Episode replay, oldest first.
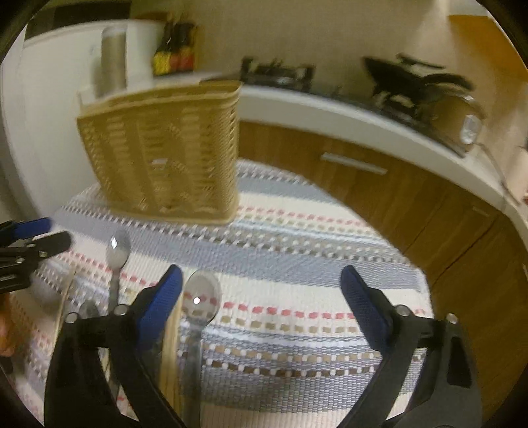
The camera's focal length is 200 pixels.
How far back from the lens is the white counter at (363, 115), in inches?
12.1 in.
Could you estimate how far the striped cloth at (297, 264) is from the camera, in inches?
7.9 in.
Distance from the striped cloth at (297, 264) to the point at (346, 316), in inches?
2.9 in.
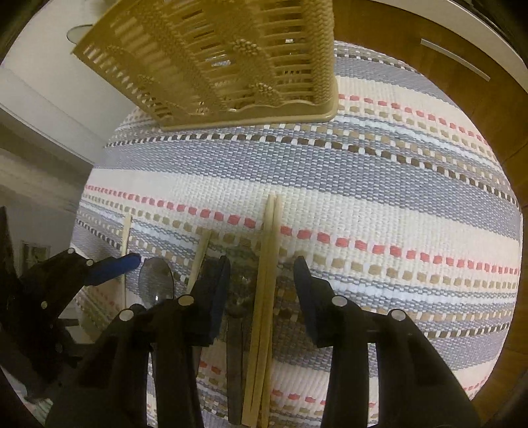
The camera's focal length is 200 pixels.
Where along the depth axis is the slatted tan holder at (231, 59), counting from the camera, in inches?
3.7 in.
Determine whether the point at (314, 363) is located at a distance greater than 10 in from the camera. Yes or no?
No.
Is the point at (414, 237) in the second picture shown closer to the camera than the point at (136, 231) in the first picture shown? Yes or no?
Yes.
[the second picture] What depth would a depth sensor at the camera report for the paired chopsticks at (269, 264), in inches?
5.2 in.
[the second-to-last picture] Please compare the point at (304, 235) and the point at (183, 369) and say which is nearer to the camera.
The point at (183, 369).
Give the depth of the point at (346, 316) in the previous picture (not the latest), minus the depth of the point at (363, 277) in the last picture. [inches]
1.9 in.
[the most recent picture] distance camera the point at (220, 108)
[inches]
5.7 in.
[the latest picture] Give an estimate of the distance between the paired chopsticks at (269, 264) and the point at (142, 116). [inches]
9.7 in.
